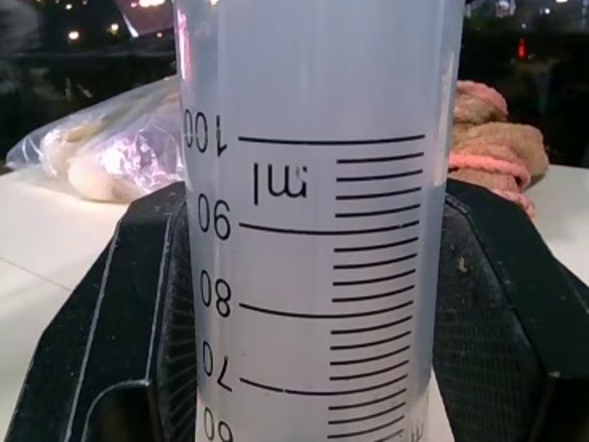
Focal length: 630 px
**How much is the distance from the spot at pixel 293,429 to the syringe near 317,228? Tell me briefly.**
Looks like 2.6 cm.

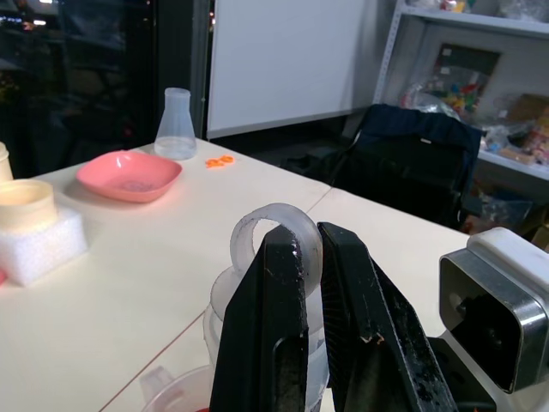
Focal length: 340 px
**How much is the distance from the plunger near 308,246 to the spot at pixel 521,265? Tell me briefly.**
Looks like 8.5 cm.

